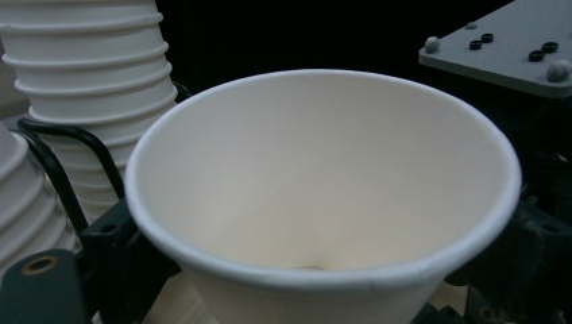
Q1. How far does the cup at pixel (324, 182) lie from the point of view of this shot? A rough figure will do.
A1. Around 4 inches

Q2. Looking at this photo, what's the depth of the point at (466, 193)? A rough figure will do.
A2. Around 3 inches

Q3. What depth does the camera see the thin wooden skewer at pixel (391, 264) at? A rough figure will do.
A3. No thin wooden skewer in view

